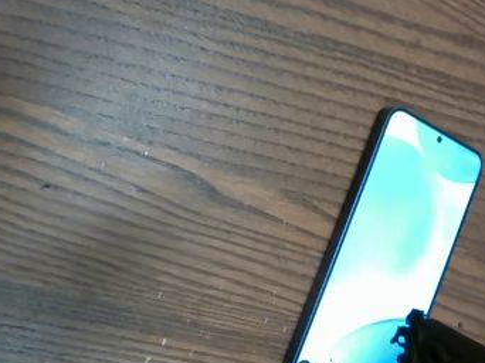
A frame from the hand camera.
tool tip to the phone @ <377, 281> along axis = 0.12 m.
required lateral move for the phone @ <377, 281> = Right.
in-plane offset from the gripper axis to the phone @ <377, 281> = Right: 0.10 m / down: 0.09 m.
